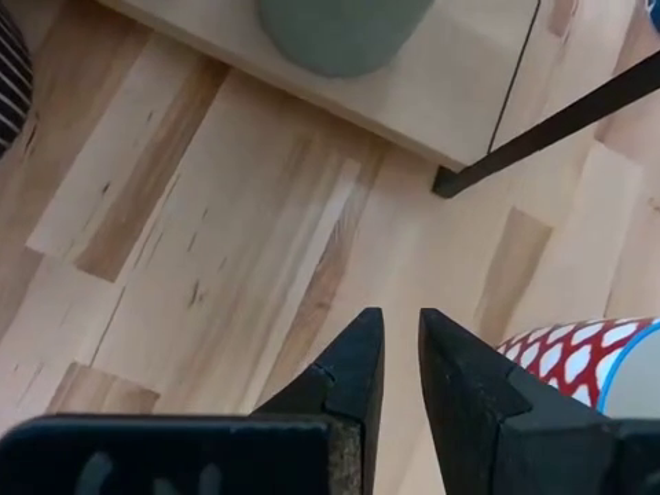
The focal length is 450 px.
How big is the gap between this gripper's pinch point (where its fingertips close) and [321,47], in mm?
135

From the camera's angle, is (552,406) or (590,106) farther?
(590,106)

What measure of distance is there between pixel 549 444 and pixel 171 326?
0.686 ft

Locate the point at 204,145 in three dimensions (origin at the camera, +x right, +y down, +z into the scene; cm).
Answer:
(-6.6, -5.4, 24.3)

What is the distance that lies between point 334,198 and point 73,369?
15.3 cm

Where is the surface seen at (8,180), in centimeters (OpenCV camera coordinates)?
(-15.4, -3.2, 22.6)

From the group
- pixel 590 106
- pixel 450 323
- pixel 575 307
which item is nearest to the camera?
pixel 450 323

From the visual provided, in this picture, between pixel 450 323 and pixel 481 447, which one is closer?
pixel 481 447

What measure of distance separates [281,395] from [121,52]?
240 mm

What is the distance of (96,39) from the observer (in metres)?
0.242

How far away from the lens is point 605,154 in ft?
0.923

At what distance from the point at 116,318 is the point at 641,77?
23.4cm

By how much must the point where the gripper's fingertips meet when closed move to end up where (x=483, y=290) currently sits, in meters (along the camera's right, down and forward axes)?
(0.071, 0.005, 0.147)

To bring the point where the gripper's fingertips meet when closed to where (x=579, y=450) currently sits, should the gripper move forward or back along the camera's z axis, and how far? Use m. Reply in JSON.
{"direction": "back", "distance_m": 0.067}

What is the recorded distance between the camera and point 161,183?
9.33 inches

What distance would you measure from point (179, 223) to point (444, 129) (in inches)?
5.60

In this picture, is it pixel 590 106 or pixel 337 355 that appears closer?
pixel 337 355

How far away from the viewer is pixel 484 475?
0.212ft

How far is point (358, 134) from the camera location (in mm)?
257

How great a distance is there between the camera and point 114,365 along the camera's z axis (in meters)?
0.222

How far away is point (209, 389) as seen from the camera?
226 mm

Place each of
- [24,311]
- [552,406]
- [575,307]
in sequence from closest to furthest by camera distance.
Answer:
[552,406], [24,311], [575,307]

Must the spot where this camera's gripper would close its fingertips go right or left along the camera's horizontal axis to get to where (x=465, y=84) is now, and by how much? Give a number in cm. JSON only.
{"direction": "right", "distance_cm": 4.9}

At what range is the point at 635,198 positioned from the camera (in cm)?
28.1

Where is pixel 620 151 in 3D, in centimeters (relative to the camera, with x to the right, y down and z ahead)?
(19.6, -6.4, 28.4)

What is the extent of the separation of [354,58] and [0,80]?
155mm

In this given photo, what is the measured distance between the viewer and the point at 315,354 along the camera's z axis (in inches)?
9.31
